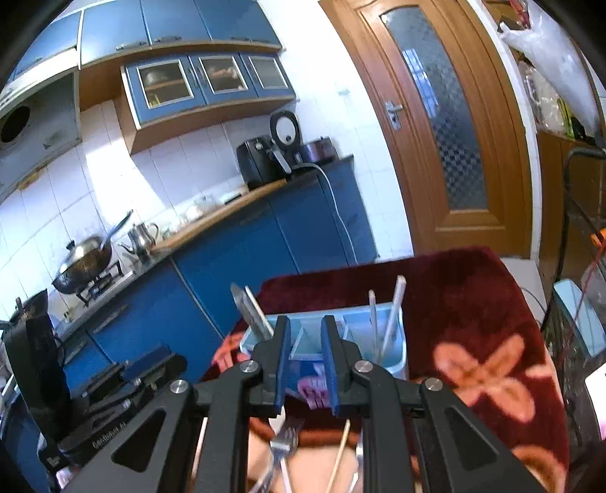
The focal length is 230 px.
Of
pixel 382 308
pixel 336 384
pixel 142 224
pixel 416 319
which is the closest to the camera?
pixel 336 384

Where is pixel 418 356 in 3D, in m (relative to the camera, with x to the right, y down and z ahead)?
(0.161, 0.130, 0.278)

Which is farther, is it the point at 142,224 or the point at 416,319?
the point at 142,224

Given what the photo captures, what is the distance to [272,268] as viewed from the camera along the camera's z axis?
0.984m

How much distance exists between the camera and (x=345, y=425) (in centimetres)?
22.4

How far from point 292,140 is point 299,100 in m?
0.318

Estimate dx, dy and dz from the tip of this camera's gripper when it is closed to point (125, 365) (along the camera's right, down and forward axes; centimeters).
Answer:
(-17.1, 6.1, 2.8)

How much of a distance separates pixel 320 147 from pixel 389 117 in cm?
46.5

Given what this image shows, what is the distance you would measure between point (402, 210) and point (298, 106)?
103.4 cm

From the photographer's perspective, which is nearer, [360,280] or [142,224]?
[360,280]

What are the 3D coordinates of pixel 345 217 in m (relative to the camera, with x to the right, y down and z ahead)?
(0.253, -0.277, 1.386)

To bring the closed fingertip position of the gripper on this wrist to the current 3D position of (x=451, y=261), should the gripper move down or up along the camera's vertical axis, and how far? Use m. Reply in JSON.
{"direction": "up", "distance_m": 0.039}

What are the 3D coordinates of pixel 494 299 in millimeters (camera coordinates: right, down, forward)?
(308, 58, 277)

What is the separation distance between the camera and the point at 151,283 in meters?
0.616

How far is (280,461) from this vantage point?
19.8cm

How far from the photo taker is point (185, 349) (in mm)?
696

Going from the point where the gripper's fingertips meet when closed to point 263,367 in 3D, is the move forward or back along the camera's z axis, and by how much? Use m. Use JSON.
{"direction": "back", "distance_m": 0.050}

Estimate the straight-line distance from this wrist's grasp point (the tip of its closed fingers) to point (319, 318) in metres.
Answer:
0.148

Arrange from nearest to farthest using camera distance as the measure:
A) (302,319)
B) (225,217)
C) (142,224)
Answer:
(302,319), (225,217), (142,224)

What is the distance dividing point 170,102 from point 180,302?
35.06 inches

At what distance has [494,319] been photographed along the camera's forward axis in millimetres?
250

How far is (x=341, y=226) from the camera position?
135.6 centimetres

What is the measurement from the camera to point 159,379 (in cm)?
13.9

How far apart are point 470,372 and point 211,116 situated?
4.800 feet

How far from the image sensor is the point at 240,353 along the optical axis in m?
0.419

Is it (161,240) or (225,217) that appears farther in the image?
(161,240)

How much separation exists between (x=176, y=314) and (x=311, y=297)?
484mm
